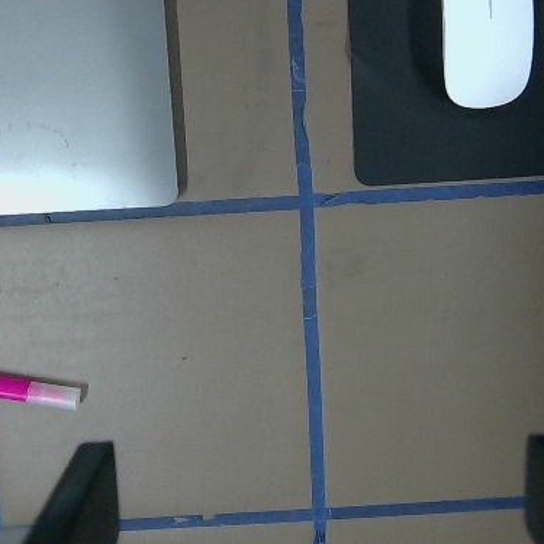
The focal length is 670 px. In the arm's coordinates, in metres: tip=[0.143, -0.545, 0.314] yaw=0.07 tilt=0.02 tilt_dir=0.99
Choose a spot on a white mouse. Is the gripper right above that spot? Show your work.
White mouse: at (488, 13)
Spot straight below the gripper: (283, 254)
Offset right in the picture ~ 0.132 m
Offset up in the picture ~ 0.155 m
Picture right, in the arm's axes = (cos(yaw), sin(yaw)) = (cos(0.07), sin(0.07)) = (0.998, 0.070)
Picture up, in the arm's axes = (-sin(yaw), cos(yaw)) = (-0.070, 0.998)
Move = offset right * picture right + offset up * picture up = 0.132 * (0.998, 0.070) + 0.155 * (-0.070, 0.998) = (0.121, 0.164) m
Target = tip + move = (0.143, -0.545) + (0.121, 0.164) = (0.264, -0.381) m
Length of the move = sqrt(0.121**2 + 0.164**2) = 0.204 m
Lined up (within 0.02 m)? 0.204 >= 0.02, so no
